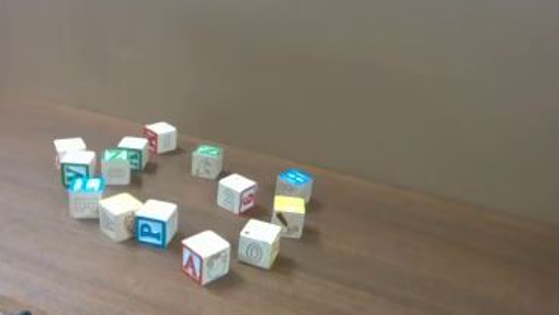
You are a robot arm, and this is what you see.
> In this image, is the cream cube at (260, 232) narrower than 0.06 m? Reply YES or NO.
YES
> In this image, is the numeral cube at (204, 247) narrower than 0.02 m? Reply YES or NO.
NO
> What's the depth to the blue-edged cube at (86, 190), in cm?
46.5 cm
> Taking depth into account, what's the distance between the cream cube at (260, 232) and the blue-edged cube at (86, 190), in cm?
17.4 cm
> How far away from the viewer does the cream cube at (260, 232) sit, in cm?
42.8 cm
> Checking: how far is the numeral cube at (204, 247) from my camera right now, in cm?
40.1 cm
